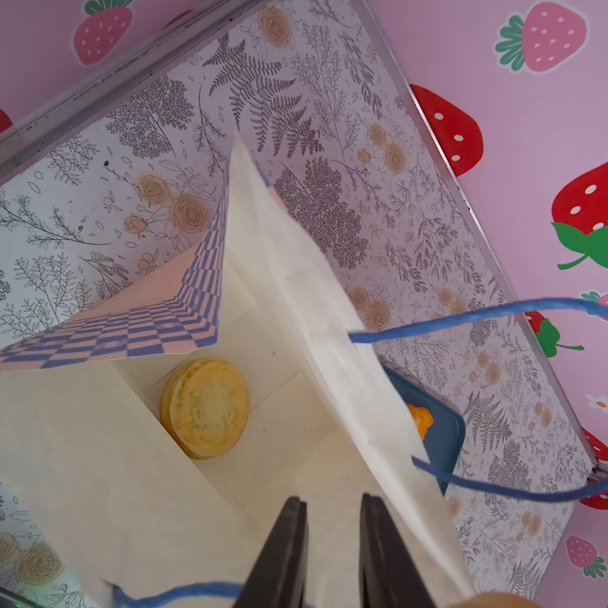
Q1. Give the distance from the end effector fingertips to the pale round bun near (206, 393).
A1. About 27.1 centimetres straight-line.

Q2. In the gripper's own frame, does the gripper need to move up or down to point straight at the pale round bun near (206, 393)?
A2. Move the gripper down.

